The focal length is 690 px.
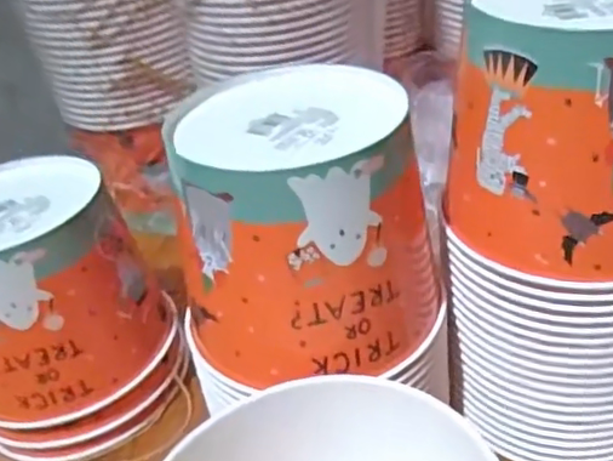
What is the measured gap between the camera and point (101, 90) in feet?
2.17

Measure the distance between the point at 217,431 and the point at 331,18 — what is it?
368 mm

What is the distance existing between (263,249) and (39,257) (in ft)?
0.59

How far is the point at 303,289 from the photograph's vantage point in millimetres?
347

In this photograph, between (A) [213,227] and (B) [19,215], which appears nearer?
(A) [213,227]

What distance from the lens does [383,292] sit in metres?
0.36

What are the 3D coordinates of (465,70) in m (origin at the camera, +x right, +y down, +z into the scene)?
(0.086, -0.086, 0.365)

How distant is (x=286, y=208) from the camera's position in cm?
32.5

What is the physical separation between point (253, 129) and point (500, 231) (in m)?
0.15

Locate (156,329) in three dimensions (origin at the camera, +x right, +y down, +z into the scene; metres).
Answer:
(-0.112, 0.075, 0.525)

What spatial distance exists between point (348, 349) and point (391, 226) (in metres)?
0.07

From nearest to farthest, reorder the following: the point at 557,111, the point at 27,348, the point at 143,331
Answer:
1. the point at 557,111
2. the point at 27,348
3. the point at 143,331

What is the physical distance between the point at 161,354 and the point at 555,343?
290 millimetres

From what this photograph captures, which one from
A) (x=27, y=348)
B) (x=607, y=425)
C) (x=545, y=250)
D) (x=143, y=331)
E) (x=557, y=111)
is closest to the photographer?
(x=557, y=111)

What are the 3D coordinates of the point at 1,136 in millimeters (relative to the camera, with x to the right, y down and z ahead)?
(-538, -166, 1254)

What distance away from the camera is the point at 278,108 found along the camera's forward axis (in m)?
0.39

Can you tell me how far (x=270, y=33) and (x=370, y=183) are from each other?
0.915ft

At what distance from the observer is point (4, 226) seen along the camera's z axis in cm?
47.7

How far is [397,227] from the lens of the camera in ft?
1.17

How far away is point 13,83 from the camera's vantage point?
1.20 m

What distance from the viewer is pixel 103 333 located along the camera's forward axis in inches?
19.25

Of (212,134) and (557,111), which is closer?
(557,111)

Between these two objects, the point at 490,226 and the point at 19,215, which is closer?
the point at 490,226
